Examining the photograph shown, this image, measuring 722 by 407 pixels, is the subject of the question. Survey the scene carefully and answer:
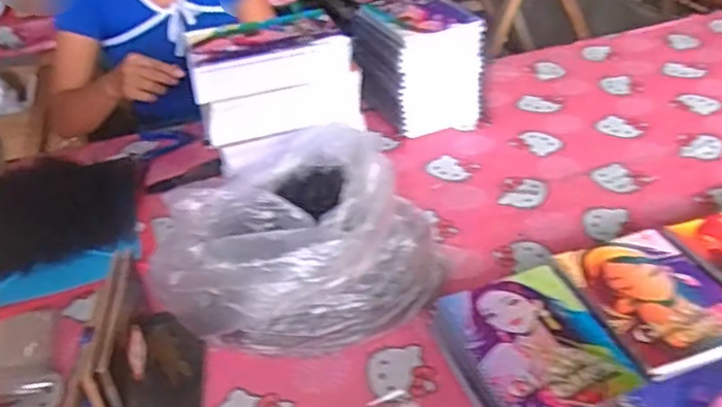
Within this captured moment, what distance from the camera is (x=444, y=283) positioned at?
878 mm

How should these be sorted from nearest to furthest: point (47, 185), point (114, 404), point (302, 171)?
1. point (114, 404)
2. point (302, 171)
3. point (47, 185)

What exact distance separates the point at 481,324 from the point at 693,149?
0.595 metres

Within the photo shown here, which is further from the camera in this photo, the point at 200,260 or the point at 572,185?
the point at 572,185

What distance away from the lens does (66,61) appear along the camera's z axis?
135.2 cm

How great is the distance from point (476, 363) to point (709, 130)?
0.731m

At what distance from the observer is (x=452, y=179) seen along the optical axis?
1126mm

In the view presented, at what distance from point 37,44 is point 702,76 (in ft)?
6.513

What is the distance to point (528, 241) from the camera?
0.959 m

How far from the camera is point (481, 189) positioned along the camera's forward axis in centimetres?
108.2

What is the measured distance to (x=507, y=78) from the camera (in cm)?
143.0

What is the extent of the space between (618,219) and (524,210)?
134mm

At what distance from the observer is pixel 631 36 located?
1561 mm

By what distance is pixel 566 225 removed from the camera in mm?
988

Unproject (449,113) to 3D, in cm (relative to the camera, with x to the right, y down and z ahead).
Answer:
(16.4, -16.6, 125.6)

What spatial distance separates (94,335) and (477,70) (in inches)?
32.30

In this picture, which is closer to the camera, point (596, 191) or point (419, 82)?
point (596, 191)

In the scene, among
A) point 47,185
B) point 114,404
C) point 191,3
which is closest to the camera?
point 114,404

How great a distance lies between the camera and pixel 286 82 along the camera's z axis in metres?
0.906

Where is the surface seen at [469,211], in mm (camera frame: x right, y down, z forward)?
(164, 12, 1032)

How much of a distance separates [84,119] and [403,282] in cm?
77.4

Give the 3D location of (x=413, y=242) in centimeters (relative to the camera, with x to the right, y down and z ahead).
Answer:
(6.0, 4.5, 78.4)
